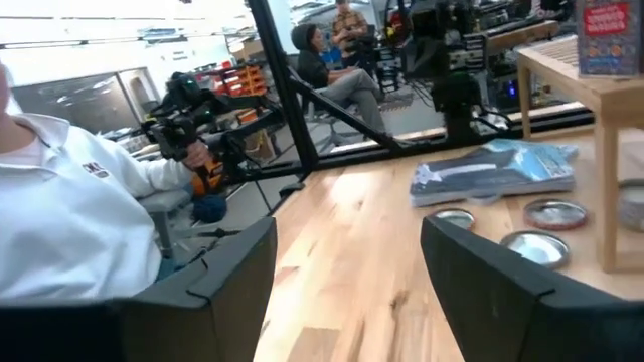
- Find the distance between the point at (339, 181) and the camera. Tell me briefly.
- 715 millimetres from the camera.
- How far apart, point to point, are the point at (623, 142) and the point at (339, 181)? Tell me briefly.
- approx 482 millimetres
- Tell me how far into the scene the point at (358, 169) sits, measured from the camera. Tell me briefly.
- Looks like 757 millimetres.
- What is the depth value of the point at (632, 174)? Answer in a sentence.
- The point at (632, 174) sits about 416 millimetres away.
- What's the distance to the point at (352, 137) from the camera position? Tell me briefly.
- About 3704 millimetres.
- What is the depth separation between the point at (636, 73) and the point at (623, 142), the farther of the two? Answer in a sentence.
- The point at (623, 142) sits 254 millimetres further back.
